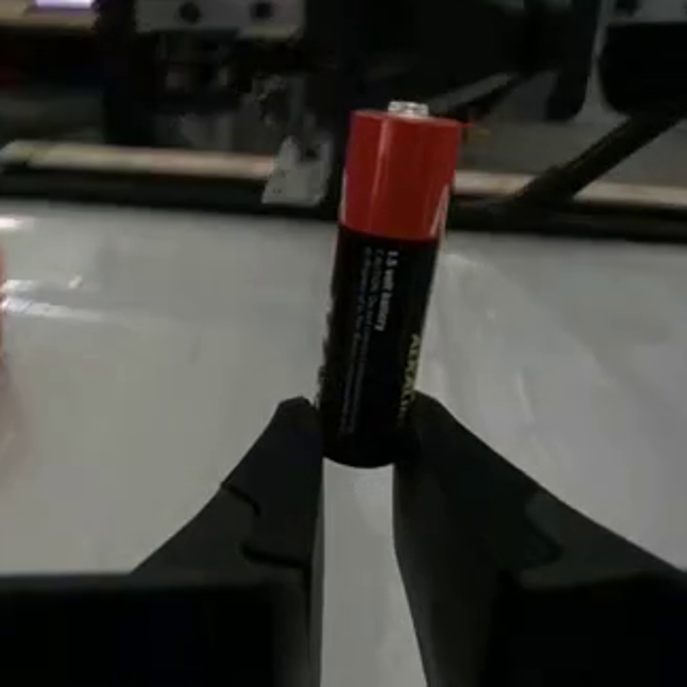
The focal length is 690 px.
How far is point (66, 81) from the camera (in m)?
3.07
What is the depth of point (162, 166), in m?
0.68
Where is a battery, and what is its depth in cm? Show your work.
Position in the image: (401, 143)
Edge pixels: (333, 278), (428, 290)
Apparent size = sqrt((428 - 333)**2 + (290 - 278)**2) = 96 px
Real size ~ 1.2 cm
Distance from the camera = focal length * real size / apparent size = 690 * 1.2 / 96 = 8.6 cm
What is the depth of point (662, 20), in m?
0.20
